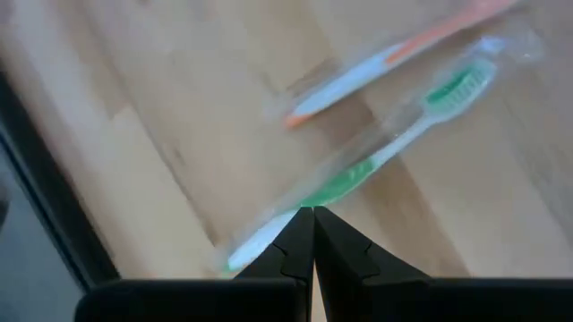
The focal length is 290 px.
Measure how much further back point (128, 38) is relative to point (345, 87). Reply in plain English.
Subtracting the depth of point (345, 87) from that of point (128, 38) gives 4.1 centimeters.
Compute the depth of point (141, 129) in camera coordinates. Reply in plain English.
Point (141, 129) lies at roughly 19.4 centimeters from the camera.
What distance separates point (271, 147) from the camera? Reply in plain English.
The estimated depth of point (271, 147) from the camera is 16.6 centimeters.
